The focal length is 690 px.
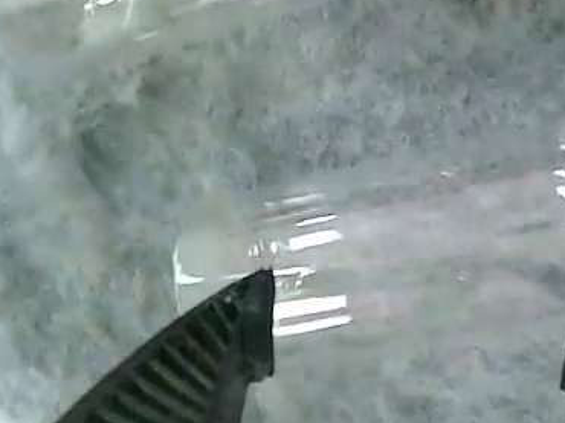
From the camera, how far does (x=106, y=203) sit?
0.666ft

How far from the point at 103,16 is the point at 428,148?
3.75 inches

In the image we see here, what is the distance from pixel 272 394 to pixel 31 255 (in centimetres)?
8.3

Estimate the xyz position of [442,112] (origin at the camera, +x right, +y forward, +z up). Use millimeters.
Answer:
(40, 170, 25)

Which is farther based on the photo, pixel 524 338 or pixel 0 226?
pixel 0 226

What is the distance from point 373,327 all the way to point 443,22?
8.2cm

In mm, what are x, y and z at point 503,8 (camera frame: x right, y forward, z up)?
(53, 161, 49)

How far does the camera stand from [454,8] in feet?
0.540

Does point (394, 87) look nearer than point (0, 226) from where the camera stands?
Yes

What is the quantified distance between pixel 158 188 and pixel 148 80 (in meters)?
0.030

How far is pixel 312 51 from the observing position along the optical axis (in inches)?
7.00

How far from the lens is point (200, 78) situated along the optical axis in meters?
0.187

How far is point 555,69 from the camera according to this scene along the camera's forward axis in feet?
0.521

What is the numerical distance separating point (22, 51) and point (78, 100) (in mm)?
21

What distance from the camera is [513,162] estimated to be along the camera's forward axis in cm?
16.6

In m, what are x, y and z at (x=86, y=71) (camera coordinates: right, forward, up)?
(-0.054, 0.196, 0.039)

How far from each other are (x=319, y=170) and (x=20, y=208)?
0.092 metres

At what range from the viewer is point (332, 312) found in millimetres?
188

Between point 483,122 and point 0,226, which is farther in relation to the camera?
point 0,226

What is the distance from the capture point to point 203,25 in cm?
18.3

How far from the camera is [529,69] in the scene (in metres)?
0.161
